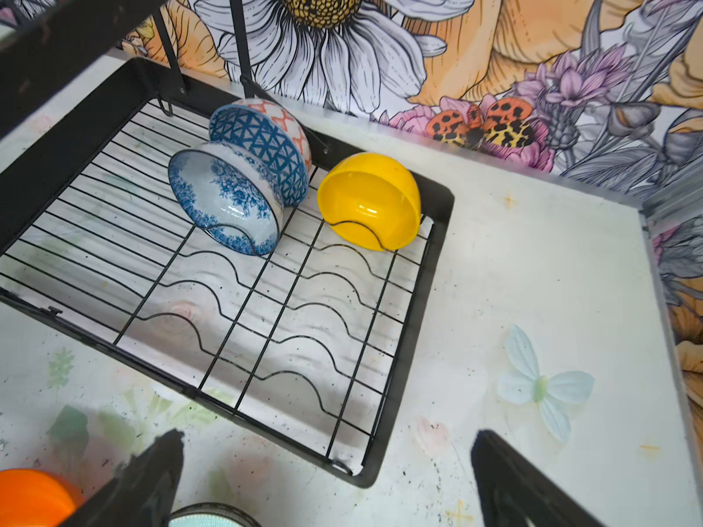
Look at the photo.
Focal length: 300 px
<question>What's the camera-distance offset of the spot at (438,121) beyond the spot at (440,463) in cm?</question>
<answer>18.6 centimetres</answer>
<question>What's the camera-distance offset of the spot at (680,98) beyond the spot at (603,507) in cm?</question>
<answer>9.4 centimetres</answer>
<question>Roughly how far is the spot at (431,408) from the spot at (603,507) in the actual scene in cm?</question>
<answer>18.6 centimetres</answer>
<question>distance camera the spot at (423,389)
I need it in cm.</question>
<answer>31.2 centimetres</answer>
